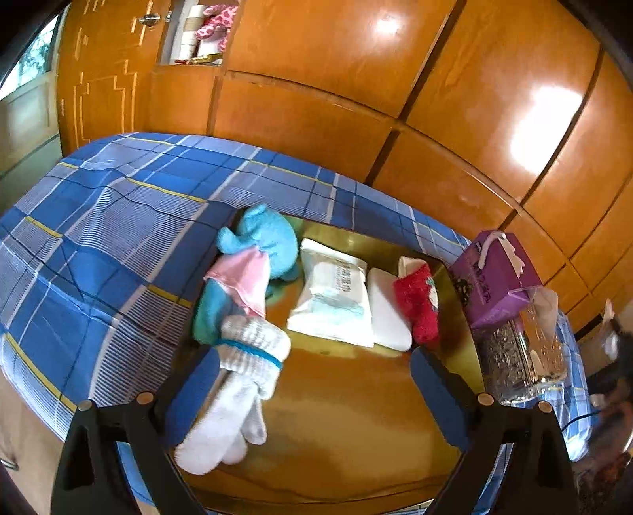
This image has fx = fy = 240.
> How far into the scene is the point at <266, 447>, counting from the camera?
Depth: 15.7 centimetres.
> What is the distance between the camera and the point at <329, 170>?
The camera is 46.7 centimetres from the point at <329, 170>.
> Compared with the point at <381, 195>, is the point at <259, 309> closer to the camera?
Yep
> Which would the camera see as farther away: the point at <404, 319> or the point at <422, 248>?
The point at <422, 248> is deeper.
